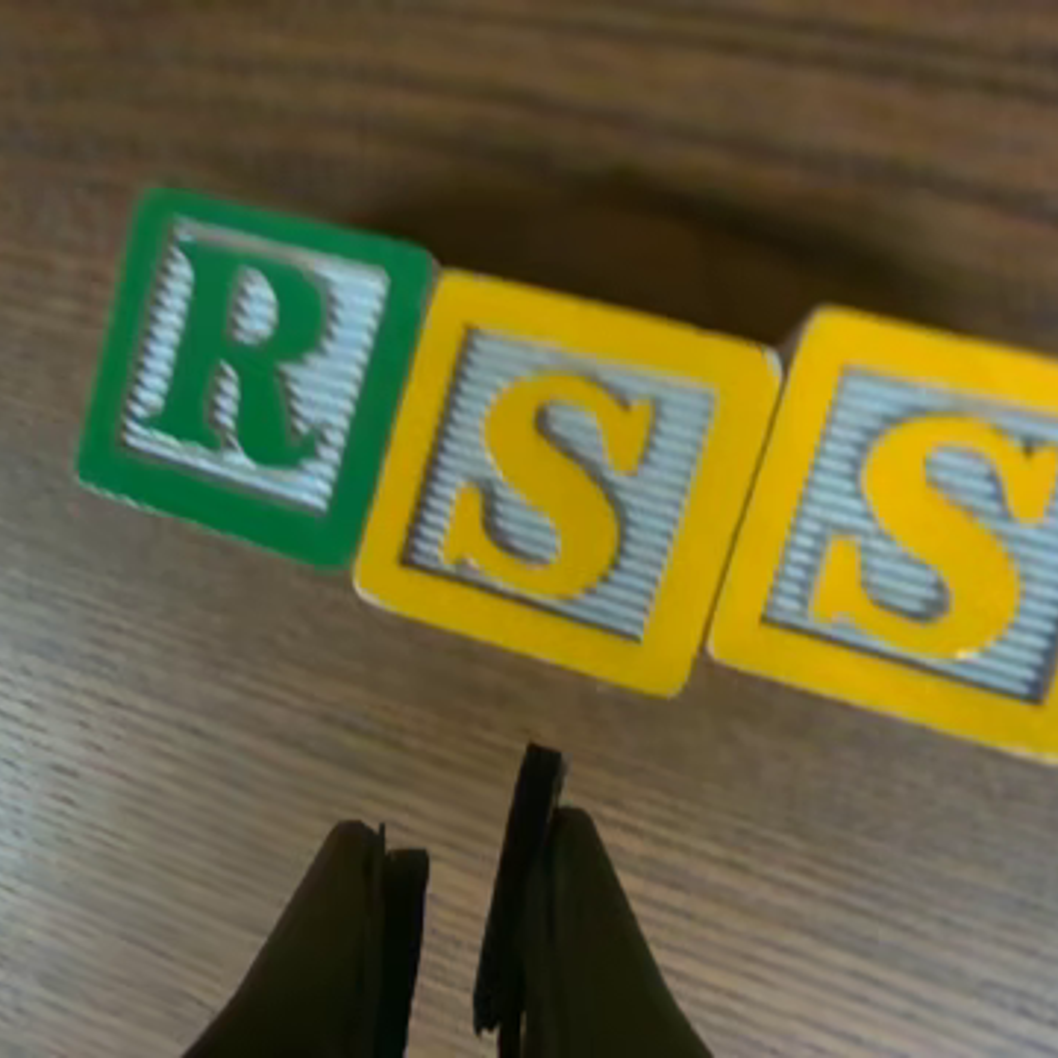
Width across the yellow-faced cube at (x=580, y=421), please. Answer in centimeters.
For the yellow-faced cube at (x=580, y=421), the width is 3.0 centimeters.
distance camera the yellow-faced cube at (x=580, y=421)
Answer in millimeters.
The range from the camera to the yellow-faced cube at (x=580, y=421) is 82 millimeters.
